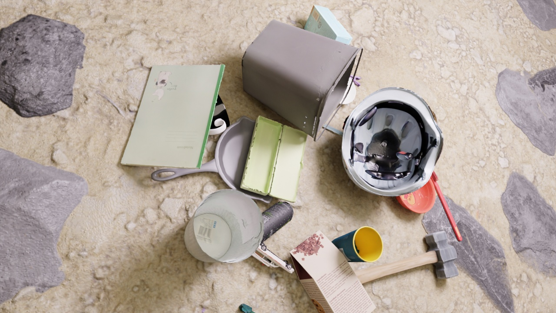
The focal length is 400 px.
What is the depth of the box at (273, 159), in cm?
93.7
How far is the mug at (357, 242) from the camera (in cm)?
91.8
